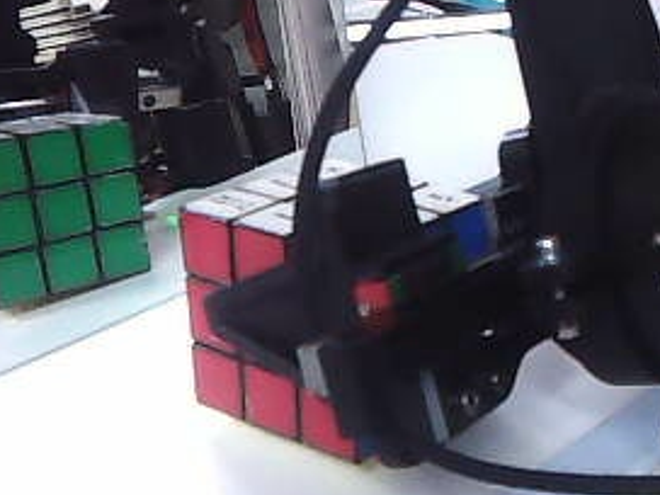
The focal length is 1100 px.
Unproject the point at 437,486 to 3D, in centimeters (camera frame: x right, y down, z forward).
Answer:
(2.7, 6.1, 27.6)

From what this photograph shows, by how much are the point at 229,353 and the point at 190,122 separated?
0.748ft

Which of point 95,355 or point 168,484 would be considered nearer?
point 168,484

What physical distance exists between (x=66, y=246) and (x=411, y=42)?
0.893 feet

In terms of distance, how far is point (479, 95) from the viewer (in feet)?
1.722

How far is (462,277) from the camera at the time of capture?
21.3cm

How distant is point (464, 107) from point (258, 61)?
13.1 cm

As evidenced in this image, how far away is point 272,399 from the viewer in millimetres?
289

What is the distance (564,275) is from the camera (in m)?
0.217

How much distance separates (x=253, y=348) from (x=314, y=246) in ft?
0.205

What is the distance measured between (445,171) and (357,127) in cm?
7.1

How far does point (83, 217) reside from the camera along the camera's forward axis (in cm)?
39.3

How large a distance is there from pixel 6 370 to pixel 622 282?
19.9 cm

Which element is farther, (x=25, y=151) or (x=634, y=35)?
(x=25, y=151)

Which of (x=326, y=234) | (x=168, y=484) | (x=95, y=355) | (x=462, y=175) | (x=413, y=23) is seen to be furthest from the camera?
(x=413, y=23)

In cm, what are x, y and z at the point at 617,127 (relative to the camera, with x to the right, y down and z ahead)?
(5.7, -2.4, 21.6)

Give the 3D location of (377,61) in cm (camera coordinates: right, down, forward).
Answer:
(2.5, -9.6, 57.2)

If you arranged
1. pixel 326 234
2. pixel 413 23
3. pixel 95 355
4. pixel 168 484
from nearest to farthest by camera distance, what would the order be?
pixel 326 234
pixel 168 484
pixel 95 355
pixel 413 23

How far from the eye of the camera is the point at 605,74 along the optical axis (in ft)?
0.734

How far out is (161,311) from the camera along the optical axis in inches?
14.35

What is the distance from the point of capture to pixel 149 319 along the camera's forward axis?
36.1cm

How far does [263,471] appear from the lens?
11.23 inches

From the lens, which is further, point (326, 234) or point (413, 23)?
point (413, 23)
